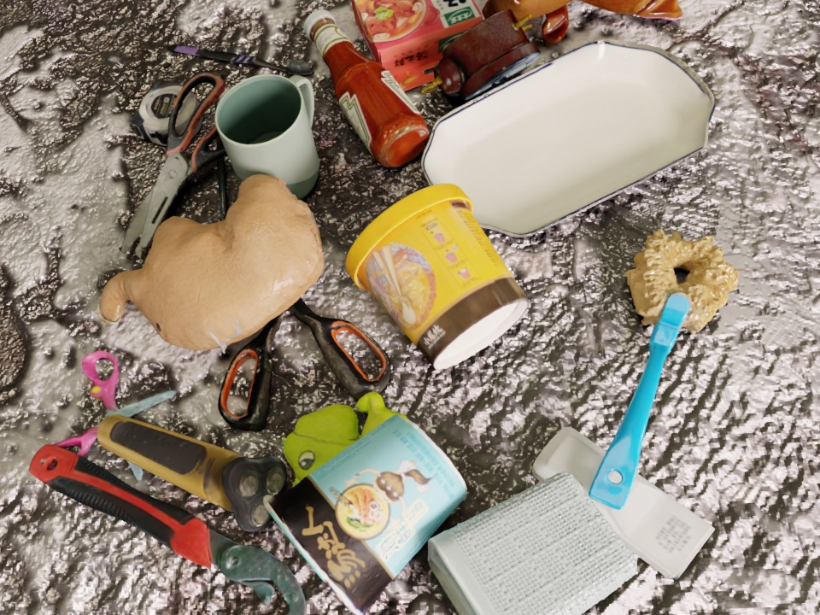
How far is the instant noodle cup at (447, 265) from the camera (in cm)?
64.7
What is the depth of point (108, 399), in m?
0.69
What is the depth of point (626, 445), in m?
0.59
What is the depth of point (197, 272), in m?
0.66
